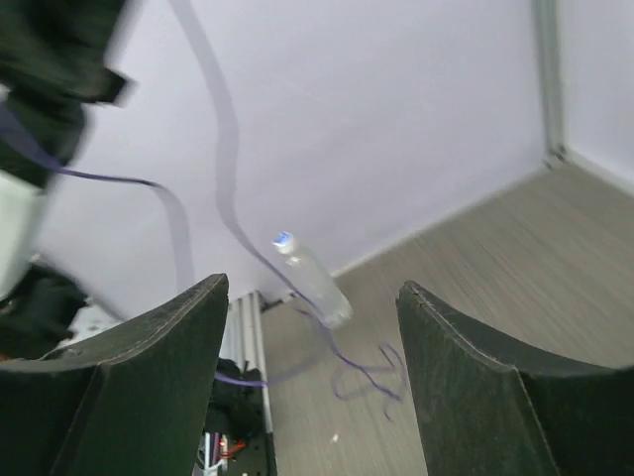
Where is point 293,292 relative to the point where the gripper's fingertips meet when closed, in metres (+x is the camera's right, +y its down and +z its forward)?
(-0.052, 0.103, 0.716)

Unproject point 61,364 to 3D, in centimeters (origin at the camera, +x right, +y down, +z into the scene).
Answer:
(-4.0, 2.0, 6.0)

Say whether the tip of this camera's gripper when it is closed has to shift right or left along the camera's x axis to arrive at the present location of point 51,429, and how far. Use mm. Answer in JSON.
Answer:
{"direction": "left", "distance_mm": 36}

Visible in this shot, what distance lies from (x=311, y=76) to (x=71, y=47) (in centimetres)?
50.2

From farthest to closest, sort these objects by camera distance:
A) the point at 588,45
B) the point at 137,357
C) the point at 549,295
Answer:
the point at 588,45, the point at 549,295, the point at 137,357

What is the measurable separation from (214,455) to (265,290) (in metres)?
0.363

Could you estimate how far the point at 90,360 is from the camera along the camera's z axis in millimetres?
67

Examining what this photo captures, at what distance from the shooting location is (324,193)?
2.601 ft

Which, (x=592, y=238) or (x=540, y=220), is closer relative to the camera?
(x=592, y=238)

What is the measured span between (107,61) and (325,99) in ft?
1.666

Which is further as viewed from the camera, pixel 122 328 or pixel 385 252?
pixel 385 252

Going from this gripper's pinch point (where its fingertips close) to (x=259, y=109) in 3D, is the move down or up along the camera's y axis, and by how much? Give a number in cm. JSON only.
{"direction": "up", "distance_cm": 24.0}

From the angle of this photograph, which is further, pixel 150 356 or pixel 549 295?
pixel 549 295

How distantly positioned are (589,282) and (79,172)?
33.37 inches

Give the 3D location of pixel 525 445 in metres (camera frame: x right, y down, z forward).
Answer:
(0.034, 0.034, 0.063)

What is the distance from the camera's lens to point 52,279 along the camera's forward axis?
0.470 metres

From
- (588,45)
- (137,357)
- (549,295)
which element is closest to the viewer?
(137,357)

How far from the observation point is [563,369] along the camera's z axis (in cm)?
6.2

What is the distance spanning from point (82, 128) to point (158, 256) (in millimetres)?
516

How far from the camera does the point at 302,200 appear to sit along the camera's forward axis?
0.792 m

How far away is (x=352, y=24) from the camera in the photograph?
625mm

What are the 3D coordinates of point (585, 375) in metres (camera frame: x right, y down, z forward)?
(0.032, 0.016, 0.045)

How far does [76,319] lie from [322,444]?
0.382m

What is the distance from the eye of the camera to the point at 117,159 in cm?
67.2

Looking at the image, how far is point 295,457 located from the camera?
0.576 m

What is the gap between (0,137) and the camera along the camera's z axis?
292 millimetres

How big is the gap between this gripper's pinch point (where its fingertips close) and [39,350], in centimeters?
43.7
